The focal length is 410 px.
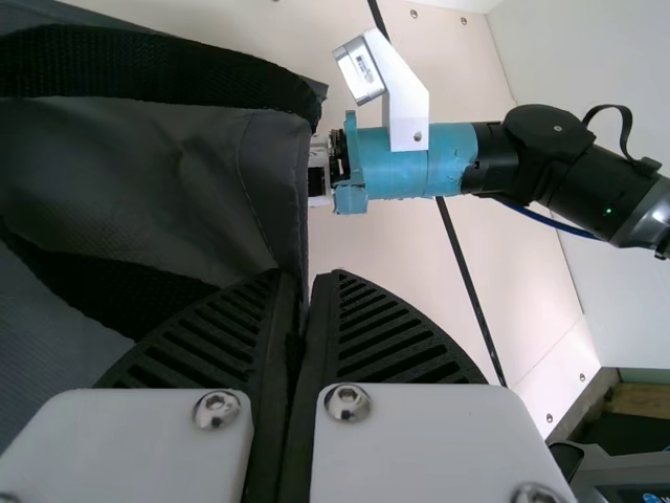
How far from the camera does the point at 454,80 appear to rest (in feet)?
2.161

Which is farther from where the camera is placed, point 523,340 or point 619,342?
point 619,342

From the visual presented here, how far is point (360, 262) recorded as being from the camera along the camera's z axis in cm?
47.4

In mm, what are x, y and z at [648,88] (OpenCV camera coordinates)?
(480, -240, 619)

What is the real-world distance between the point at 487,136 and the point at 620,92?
49.6cm

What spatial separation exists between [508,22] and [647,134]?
0.309m

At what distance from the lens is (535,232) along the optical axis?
719mm

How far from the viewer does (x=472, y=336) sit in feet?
1.856

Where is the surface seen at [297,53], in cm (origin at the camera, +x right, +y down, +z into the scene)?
(-4.4, -22.4, 47.7)

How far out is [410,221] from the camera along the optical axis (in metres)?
0.535

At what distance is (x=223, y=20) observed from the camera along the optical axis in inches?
16.74

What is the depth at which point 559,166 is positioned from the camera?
0.314 m

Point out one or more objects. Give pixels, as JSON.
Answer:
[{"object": "bag", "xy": [200, 167]}]

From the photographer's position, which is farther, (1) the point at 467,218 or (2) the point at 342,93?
(1) the point at 467,218

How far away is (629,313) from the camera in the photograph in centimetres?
72.1

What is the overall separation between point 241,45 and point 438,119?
0.313 metres

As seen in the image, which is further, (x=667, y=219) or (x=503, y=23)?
(x=503, y=23)

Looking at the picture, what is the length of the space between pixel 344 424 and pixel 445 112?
2.066ft
